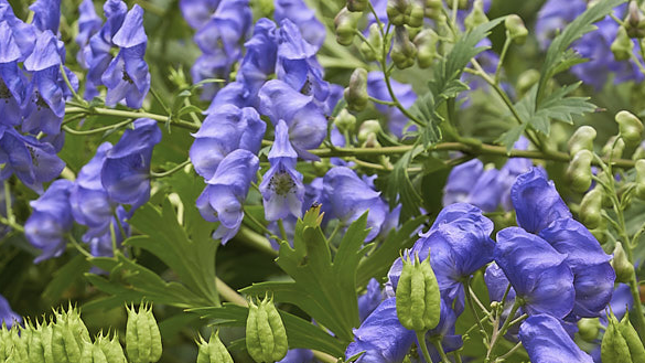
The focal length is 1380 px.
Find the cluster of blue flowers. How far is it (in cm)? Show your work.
Location: (514, 276)
Edges: (348, 347), (609, 263)
Apparent size = √((609 − 348)² + (347 − 263)²) = 274 px
True size ≈ 7.1 cm
Depth = focal length × true size ÷ apparent size = 1380 × 7.1 ÷ 274 = 35.8 cm
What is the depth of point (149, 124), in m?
0.469
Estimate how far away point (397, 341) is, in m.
0.353
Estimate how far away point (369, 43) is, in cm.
48.4
